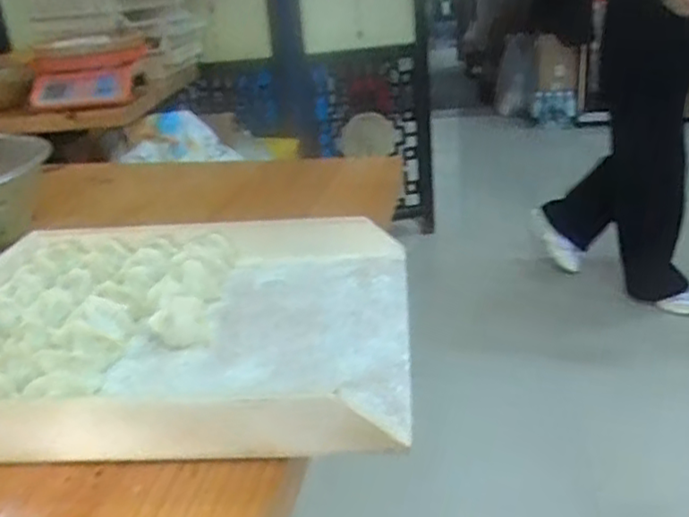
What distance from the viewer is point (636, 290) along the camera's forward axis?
6.848 ft

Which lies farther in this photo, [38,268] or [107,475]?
[38,268]

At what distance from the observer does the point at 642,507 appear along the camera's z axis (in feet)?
5.524

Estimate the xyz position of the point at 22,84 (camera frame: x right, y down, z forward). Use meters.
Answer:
(-0.751, -0.406, 1.602)

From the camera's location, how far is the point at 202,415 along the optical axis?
15.07 inches

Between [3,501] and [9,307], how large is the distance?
0.632 ft

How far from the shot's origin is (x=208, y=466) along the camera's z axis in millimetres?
392

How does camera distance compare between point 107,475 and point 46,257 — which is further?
point 46,257

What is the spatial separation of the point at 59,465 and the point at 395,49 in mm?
2048

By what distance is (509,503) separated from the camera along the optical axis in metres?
1.713

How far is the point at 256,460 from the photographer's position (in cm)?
38.9

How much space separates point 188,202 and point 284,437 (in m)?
0.680

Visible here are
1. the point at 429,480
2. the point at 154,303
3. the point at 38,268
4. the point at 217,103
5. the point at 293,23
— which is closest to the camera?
the point at 154,303

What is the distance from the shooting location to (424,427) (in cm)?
164.1

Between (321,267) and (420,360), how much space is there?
3.456 feet

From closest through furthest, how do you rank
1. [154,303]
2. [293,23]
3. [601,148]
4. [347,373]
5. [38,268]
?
1. [347,373]
2. [154,303]
3. [38,268]
4. [293,23]
5. [601,148]

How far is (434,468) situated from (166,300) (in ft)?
4.206

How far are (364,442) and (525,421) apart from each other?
137.9 centimetres

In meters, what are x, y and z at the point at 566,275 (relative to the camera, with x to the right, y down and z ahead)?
(0.680, 0.053, 2.098)

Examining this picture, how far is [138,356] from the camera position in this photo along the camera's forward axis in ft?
1.672

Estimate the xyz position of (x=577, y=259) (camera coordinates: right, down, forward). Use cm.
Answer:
(70.9, 0.4, 208.6)

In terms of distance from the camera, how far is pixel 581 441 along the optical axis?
168.5cm
